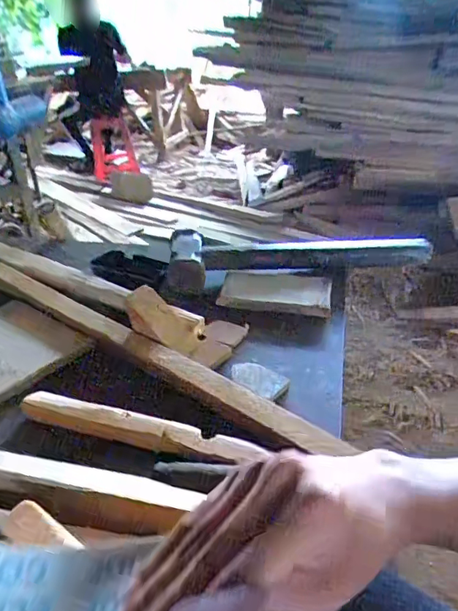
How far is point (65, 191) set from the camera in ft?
8.421

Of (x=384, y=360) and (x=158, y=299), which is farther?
(x=384, y=360)

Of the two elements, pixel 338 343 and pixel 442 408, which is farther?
pixel 442 408

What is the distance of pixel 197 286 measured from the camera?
0.600 meters

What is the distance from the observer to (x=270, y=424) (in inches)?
15.62

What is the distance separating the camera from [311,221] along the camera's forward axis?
2910mm

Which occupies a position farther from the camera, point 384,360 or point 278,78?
point 278,78

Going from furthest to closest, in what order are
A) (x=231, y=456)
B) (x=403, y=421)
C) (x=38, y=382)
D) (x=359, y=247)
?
(x=403, y=421) > (x=359, y=247) > (x=38, y=382) > (x=231, y=456)

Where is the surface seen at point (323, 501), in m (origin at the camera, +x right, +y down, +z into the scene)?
(0.038, 0.079, 0.196)

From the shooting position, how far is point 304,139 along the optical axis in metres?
2.804

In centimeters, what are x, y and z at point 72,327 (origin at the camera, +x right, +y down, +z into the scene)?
(-17.3, 2.5, 54.1)

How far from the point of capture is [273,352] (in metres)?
0.512

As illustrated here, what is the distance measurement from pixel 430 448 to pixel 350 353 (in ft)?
1.426

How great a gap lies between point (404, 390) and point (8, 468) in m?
1.425

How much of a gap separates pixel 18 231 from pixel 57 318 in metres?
1.710

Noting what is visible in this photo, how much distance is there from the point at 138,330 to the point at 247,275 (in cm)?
18.3

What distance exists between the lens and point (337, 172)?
8.836ft

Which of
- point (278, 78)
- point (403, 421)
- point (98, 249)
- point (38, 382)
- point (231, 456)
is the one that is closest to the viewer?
point (231, 456)

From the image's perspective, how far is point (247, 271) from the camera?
0.642 m

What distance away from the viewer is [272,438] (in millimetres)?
388

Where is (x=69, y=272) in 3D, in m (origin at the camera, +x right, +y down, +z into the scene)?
(-0.209, -0.043, 0.639)

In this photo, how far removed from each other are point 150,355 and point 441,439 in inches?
50.11

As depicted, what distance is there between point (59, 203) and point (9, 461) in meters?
2.402
